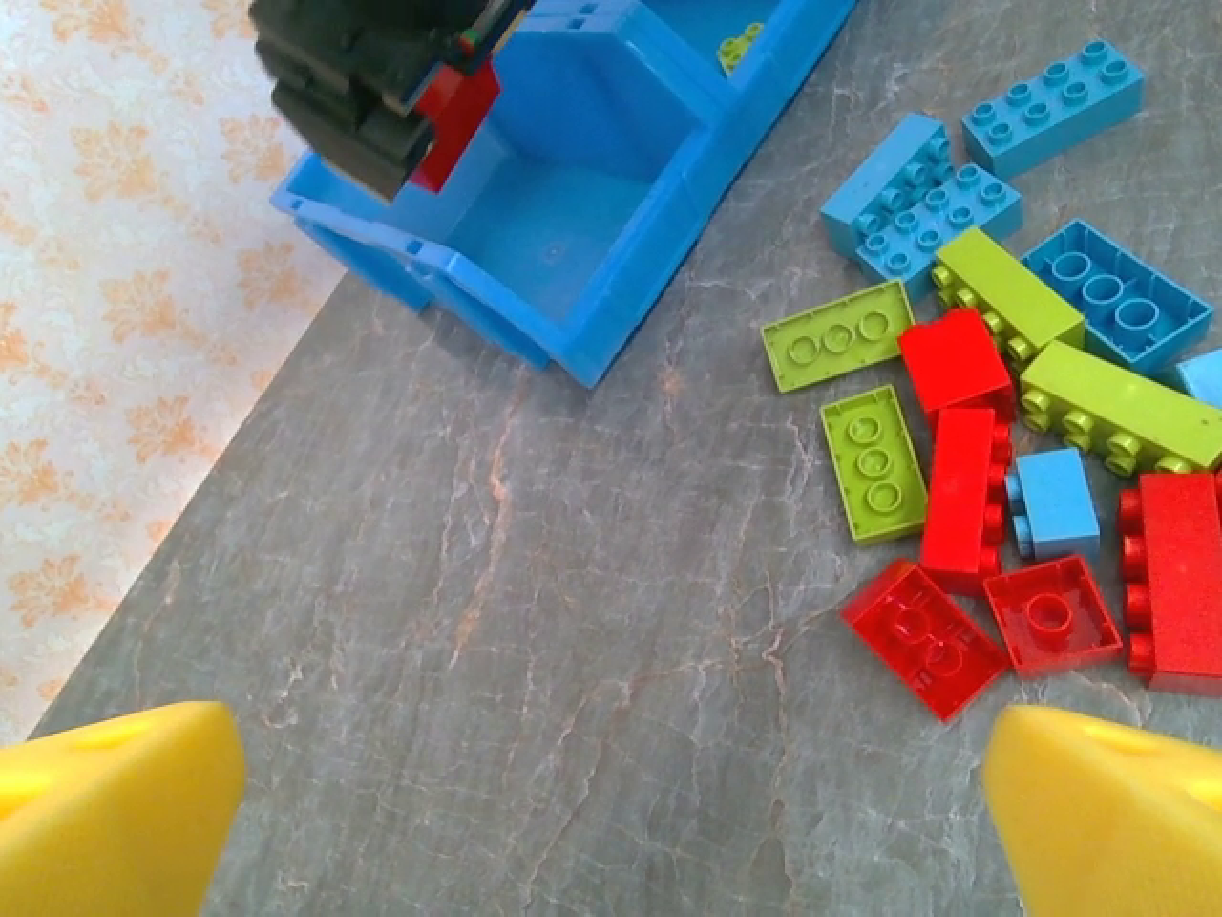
> With pixel columns counted from the left edge, is the centre column minus the red lego brick seen at (905, 619)'s column negative or positive?
Negative.
> Which way should the red lego brick seen at (905, 619) slide to get closer to the centre of the photo, left or right?
Left.
